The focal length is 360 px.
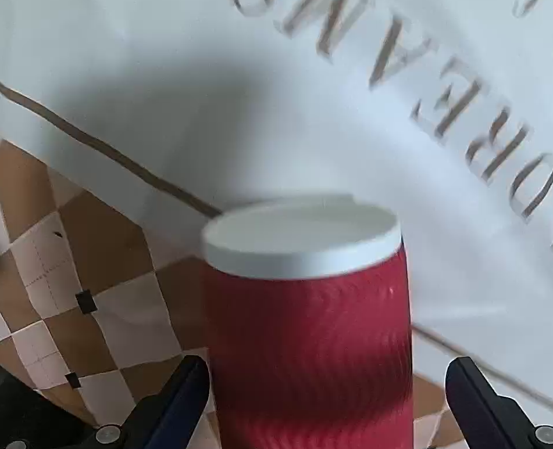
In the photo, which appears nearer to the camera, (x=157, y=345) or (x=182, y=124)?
(x=182, y=124)

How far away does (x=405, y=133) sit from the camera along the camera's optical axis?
0.114 meters

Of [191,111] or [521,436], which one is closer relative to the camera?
[521,436]

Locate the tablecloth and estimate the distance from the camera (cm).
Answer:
(271, 104), 11.2 cm

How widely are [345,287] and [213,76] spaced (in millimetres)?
79

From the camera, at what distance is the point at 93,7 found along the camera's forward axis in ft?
0.336

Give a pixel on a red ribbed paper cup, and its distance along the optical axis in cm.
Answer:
[312, 383], 8.6 cm

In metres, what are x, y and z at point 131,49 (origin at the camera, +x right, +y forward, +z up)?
(-0.052, 0.108, 0.062)

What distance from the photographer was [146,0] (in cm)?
10.1

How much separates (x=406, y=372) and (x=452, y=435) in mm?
142

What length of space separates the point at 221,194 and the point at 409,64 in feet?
0.257

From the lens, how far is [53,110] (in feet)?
0.396

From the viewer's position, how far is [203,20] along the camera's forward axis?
10.3cm

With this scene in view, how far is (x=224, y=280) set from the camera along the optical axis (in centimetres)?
9.3

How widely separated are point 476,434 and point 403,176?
0.088m

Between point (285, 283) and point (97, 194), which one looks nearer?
point (285, 283)

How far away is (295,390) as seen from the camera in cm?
8.7

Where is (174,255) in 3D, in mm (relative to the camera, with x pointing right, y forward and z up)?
(-42, 142, -12)

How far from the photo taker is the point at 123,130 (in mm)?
122
